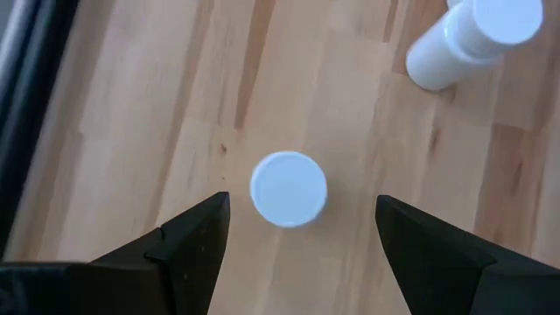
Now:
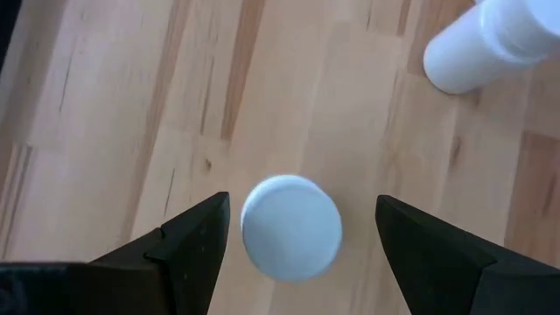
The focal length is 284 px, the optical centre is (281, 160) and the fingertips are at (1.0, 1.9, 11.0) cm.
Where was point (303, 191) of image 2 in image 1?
[298, 162]
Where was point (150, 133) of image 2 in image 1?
[176, 123]
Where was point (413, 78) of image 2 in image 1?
[397, 77]
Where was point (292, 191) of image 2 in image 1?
[290, 162]
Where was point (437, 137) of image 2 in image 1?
[418, 128]
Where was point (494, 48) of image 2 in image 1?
[457, 54]
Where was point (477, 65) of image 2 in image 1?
[447, 67]
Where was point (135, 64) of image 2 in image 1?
[164, 66]
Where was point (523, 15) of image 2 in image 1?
[474, 27]
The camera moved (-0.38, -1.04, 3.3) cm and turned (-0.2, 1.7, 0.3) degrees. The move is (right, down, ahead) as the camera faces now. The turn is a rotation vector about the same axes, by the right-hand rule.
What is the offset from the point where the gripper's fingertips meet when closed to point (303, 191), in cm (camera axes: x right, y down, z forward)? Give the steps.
Match in image 1: (298, 162)
Lens distortion: small
With the camera's turn undone = (298, 162) rotated by (0.2, -1.7, -0.3) degrees = (290, 161)
Shift in y = 161 - 191 = -30 px
Pixels from centre = 161 - 160 = 1 px
Depth = (focal length * move down - pixels from centre * move ahead) / shift = (284 * (-1.04) - 1 * 3.3) / (-30) = (-295.36 - 3.3) / (-30) = -298.66 / (-30) = 10.0 cm
Right of the camera = (x - centre x) * depth / focal length = (303 - 281) * 10.0 / 284 = 0.8 cm
Down from the camera = (y - centre y) * depth / focal length = (191 - 160) * 10.0 / 284 = 1.1 cm
Offset = (right, down, depth) - fingertips = (0.8, 1.1, 10.0) - (1.0, 1.9, 11.0) = (-0.2, -0.8, -1.0) cm
Between the fingers? maybe
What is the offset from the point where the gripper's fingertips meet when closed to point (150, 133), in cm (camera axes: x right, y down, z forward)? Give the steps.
Match in image 1: (176, 123)
Lens distortion: small
With the camera's turn undone = (176, 123) rotated by (0.2, -1.7, -0.3) degrees = (166, 122)
Shift in x = 166 - 150 = 16 px
Pixels from centre = 166 - 281 = -115 px
Depth = (focal length * move right - pixels from centre * move ahead) / shift = (284 * (-0.38) - (-115) * 3.3) / 16 = (-107.92 - (-379.5)) / 16 = 271.58 / 16 = 17.0 cm
Right of the camera = (x - centre x) * depth / focal length = (150 - 281) * 17.0 / 284 = -7.8 cm
Down from the camera = (y - centre y) * depth / focal length = (133 - 160) * 17.0 / 284 = -1.6 cm
Offset = (right, down, depth) - fingertips = (-7.8, -1.6, 17.0) - (1.0, 1.9, 11.0) = (-8.8, -3.5, 6.0) cm
Between the fingers? no
